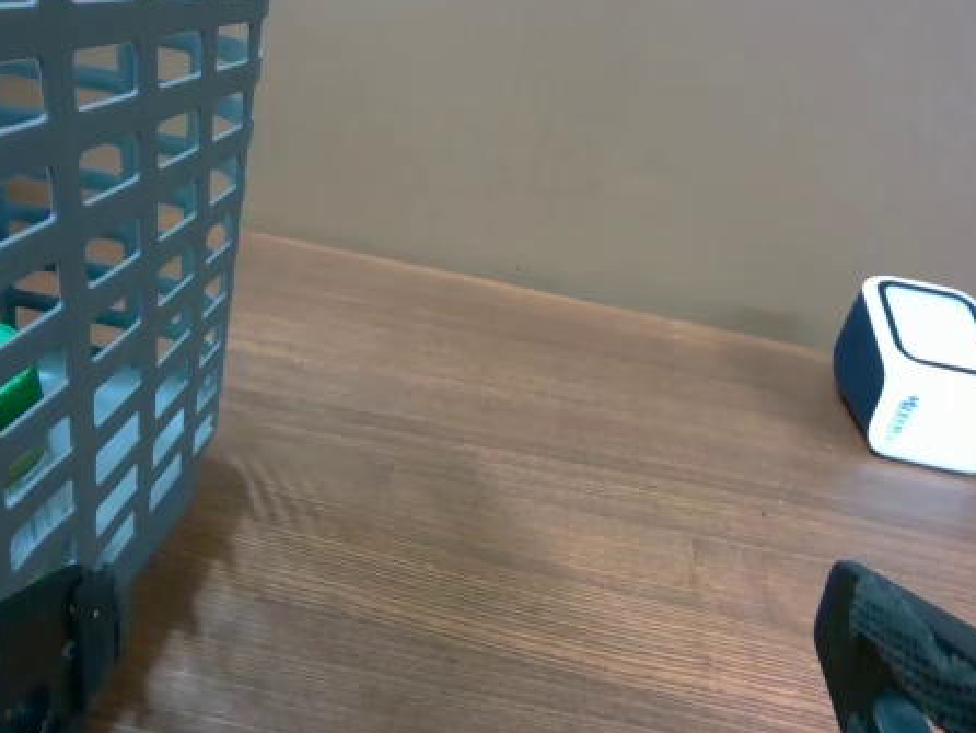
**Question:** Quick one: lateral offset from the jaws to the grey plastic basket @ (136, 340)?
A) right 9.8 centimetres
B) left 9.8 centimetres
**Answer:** B

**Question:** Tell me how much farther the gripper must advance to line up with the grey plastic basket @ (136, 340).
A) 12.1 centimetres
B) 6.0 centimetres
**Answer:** A

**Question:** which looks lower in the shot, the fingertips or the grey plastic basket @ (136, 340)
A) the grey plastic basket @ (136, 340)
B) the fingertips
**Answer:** B

